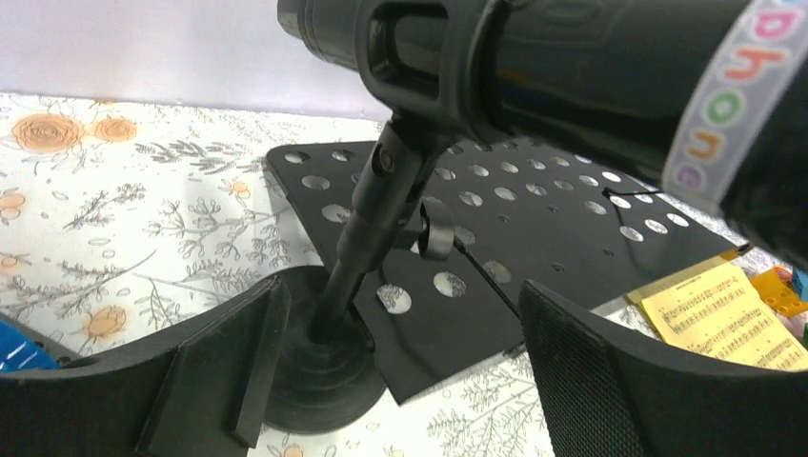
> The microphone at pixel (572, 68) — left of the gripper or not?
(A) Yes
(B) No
B
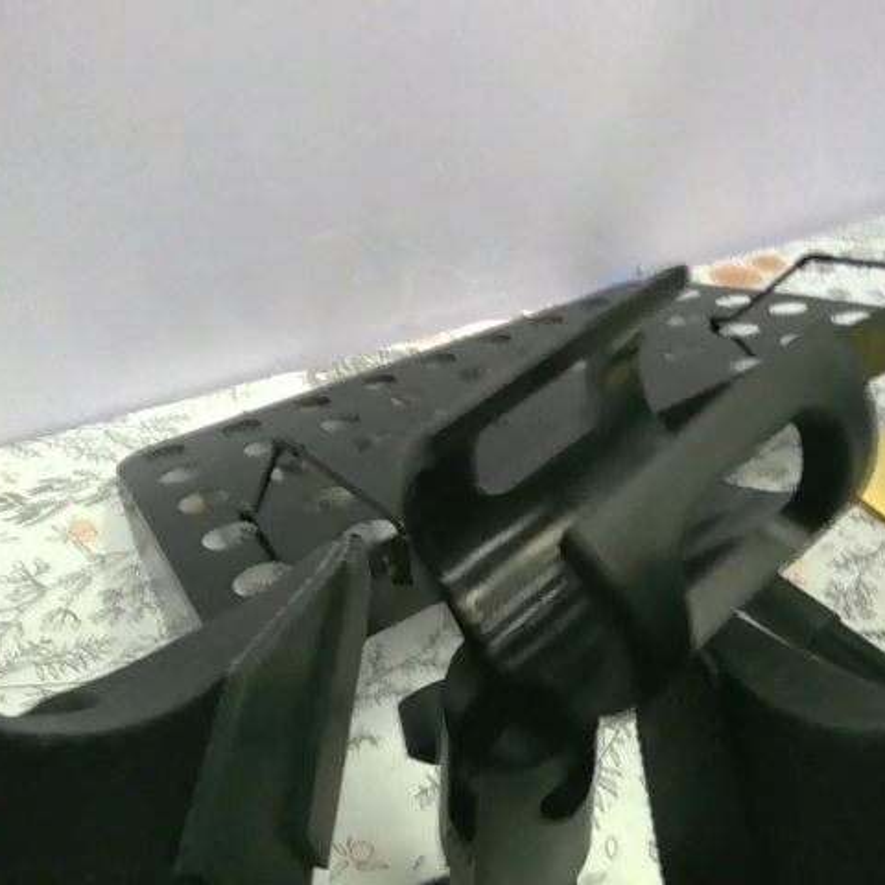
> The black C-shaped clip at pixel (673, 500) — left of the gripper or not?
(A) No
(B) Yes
A
